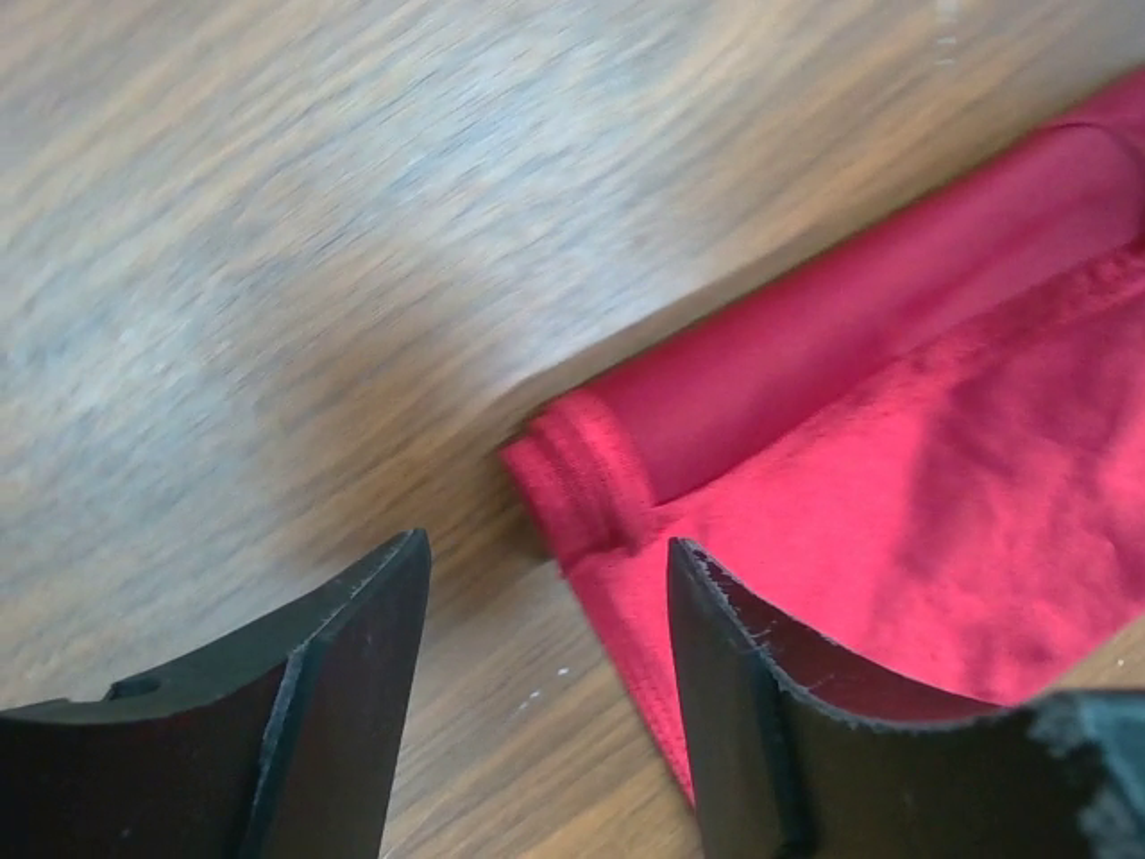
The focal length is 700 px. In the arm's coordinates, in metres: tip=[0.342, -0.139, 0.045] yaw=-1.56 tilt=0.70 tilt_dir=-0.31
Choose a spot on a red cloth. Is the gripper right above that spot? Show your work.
Red cloth: pixel (900, 437)
Where the gripper would land: (526, 520)
Gap right in the picture ≈ 0.115 m
Gap up in the picture ≈ 0.013 m
Picture right, in the arm's axes = (cos(yaw), sin(yaw)) = (cos(-1.56), sin(-1.56)) = (0.011, -1.000)
Picture up, in the arm's axes = (-sin(yaw), cos(yaw)) = (1.000, 0.011)
Move = gap right × picture right + gap up × picture up = 0.115 × (0.011, -1.000) + 0.013 × (1.000, 0.011) = (0.014, -0.115) m
Goal = tip + move = (0.342, -0.139) + (0.014, -0.115) = (0.356, -0.254) m
Length of the move = √(0.014² + (-0.115)²) = 0.116 m
Lined up (within 0.02 m)? 0.116 ≥ 0.02, so no
